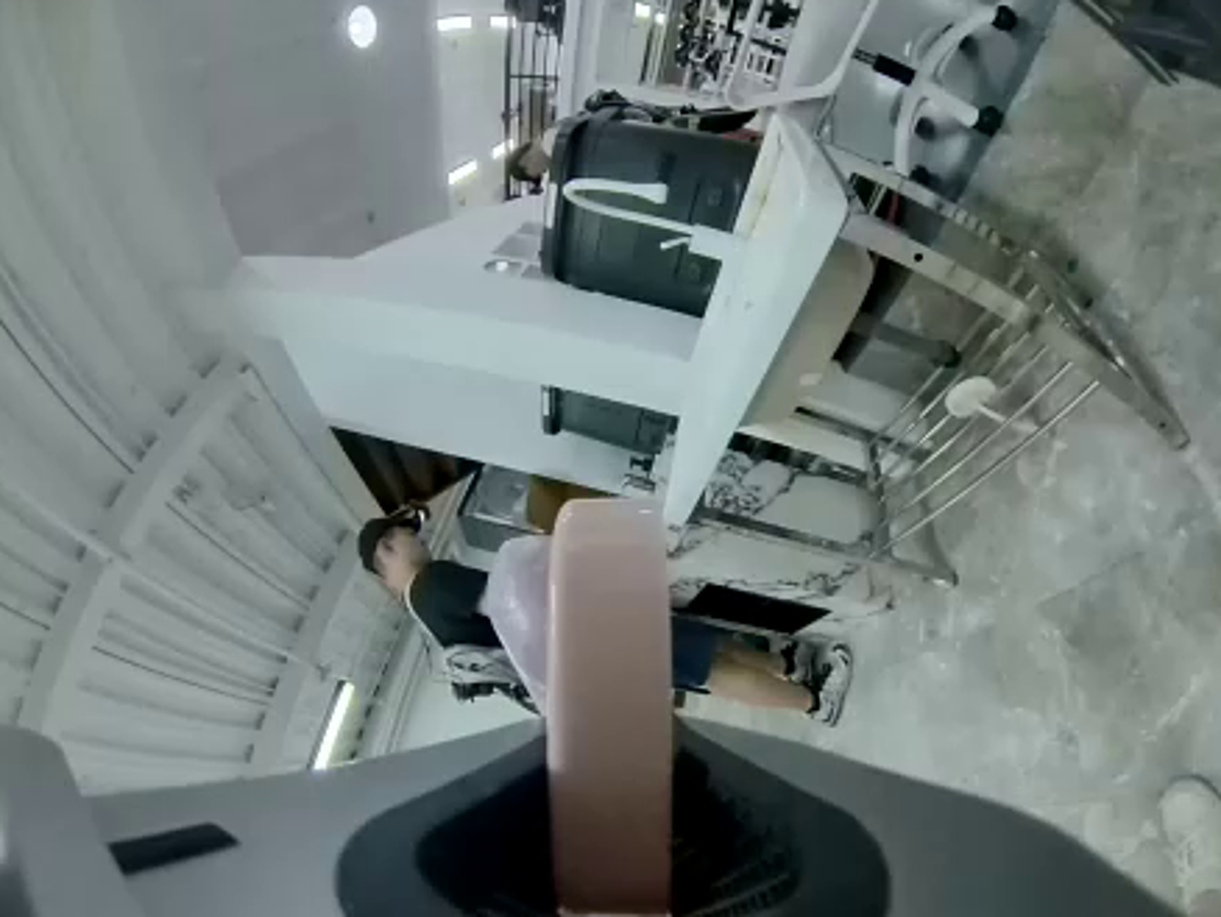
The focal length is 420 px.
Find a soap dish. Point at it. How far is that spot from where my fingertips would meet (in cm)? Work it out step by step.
Where the fingertips would meet: at (607, 710), depth ≈ 10.7 cm
Soap dish: at (611, 639), depth ≈ 8.5 cm
Forward = object depth - fingertip depth = 8.5 - 10.7 = -2.2 cm
Right of the fingertips ≈ 0.2 cm
Down from the fingertips ≈ -2.7 cm
Total distance = √(forward² + right² + down²) = √((-2.2)² + 0.2² + (-2.7)²) = 3.5 cm
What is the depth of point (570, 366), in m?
1.231
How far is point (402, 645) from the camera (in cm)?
366.6
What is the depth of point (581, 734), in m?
0.080
